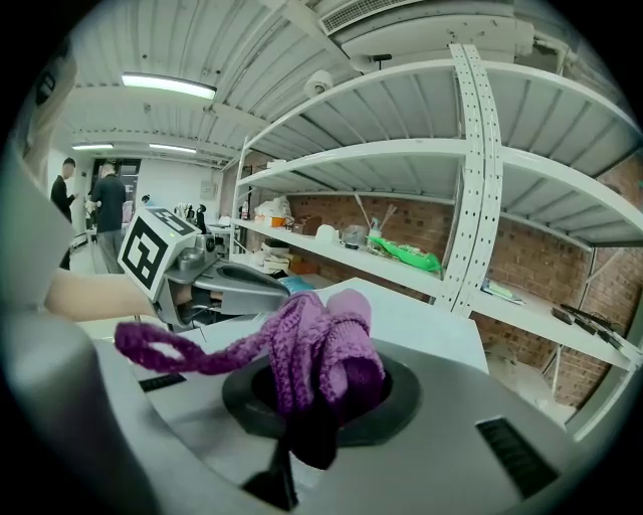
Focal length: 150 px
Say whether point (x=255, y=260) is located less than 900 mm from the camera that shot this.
Nope

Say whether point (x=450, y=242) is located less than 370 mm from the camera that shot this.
Nope

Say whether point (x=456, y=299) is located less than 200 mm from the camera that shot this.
Nope

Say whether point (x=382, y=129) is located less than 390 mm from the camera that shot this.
Nope

